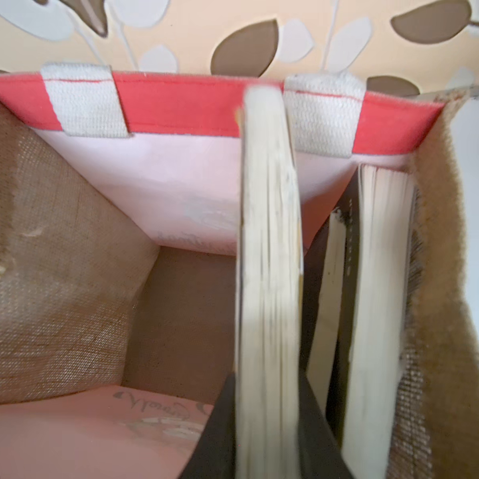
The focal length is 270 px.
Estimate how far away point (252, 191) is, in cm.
8.2
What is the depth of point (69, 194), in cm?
18.6
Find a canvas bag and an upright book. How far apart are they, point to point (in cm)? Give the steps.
Canvas bag: at (16, 269), depth ≈ 15.5 cm
Upright book: at (268, 248), depth ≈ 7.8 cm
Gap across the image ≈ 14.5 cm
Depth gap = 15.5 - 7.8 = 7.7 cm
Total distance = √(gap across the image² + depth gap²) = √(14.5² + 7.7²) = 16.4 cm
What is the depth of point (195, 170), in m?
0.177
